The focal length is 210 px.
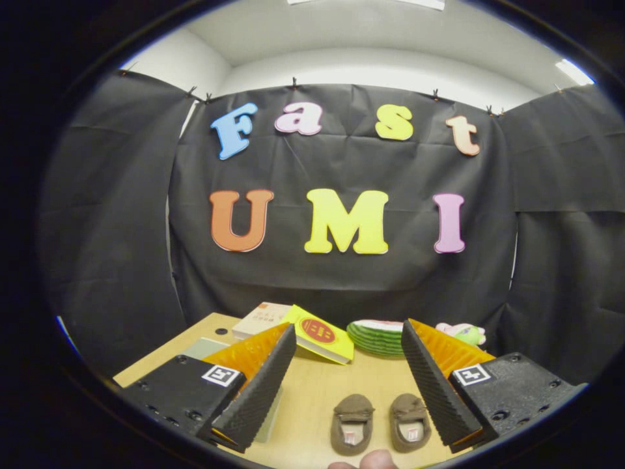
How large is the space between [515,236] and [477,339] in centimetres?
64.5

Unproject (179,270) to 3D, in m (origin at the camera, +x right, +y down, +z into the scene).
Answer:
(-0.728, 0.213, 0.941)

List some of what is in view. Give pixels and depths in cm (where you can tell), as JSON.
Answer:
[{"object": "storage box", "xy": [270, 408]}, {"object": "light-coloured book", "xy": [258, 320], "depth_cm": 64.9}, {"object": "small pink-and-green toy", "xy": [464, 333], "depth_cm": 45.9}, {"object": "yellow book", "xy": [321, 335], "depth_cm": 59.0}]

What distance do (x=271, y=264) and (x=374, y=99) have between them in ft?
3.290

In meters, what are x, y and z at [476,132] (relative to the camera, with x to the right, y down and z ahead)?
(0.795, -0.614, 0.688)

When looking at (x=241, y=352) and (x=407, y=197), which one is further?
(x=407, y=197)

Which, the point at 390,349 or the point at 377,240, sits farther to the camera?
the point at 377,240

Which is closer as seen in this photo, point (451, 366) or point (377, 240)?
point (451, 366)

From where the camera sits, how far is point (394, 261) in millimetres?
789

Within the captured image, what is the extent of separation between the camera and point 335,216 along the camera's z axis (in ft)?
2.719

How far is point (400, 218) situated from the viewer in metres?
0.786

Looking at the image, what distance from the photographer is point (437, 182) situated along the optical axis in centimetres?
75.1

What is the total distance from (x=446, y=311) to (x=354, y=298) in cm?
44.1

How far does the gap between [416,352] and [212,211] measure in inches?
39.13

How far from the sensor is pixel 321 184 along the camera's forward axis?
831mm

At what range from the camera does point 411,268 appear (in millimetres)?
775

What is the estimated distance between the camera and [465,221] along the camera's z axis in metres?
0.726

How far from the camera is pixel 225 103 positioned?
877 millimetres
